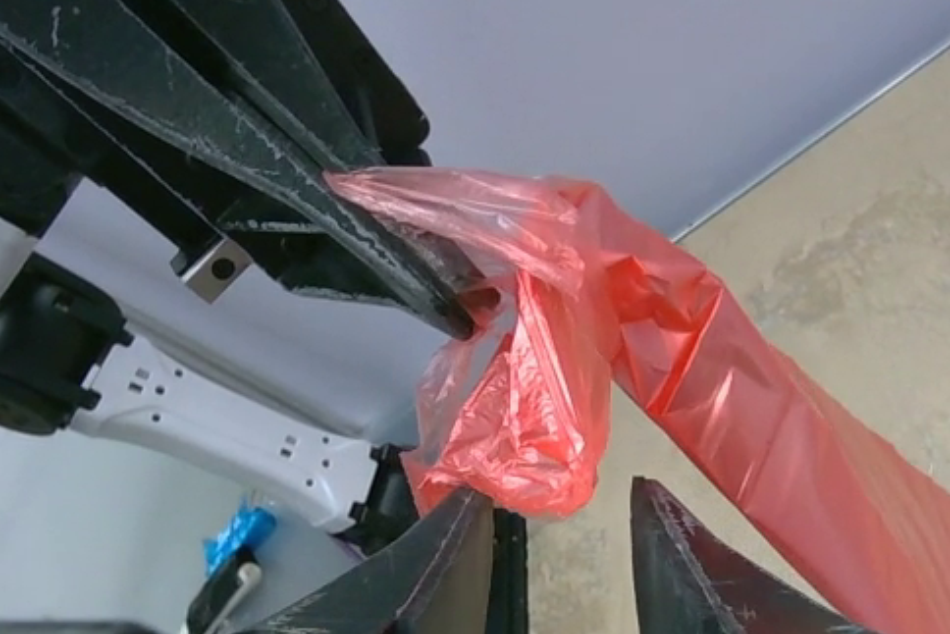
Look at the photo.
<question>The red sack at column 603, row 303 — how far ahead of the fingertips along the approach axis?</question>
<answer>1.9 cm</answer>
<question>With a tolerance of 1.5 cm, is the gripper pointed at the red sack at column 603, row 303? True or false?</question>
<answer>false</answer>
